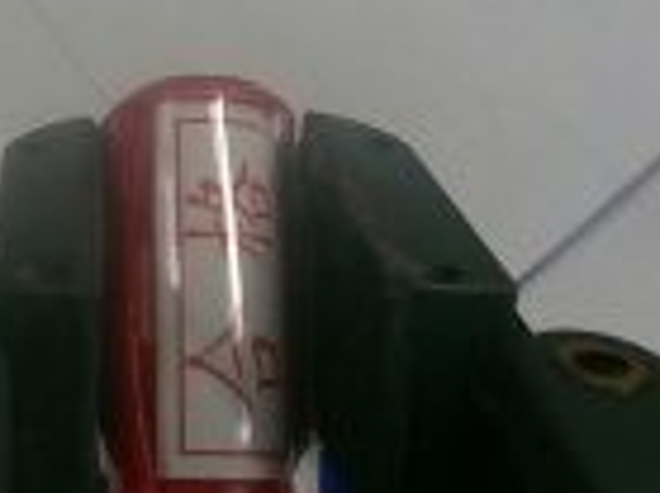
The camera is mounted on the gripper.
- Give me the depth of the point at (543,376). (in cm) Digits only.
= 7.5
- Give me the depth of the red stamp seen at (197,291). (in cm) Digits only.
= 9.1
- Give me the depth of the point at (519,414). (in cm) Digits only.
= 7.4
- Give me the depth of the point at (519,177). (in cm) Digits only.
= 28.0
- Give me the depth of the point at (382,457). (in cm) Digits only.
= 8.1
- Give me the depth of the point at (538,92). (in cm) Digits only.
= 29.5
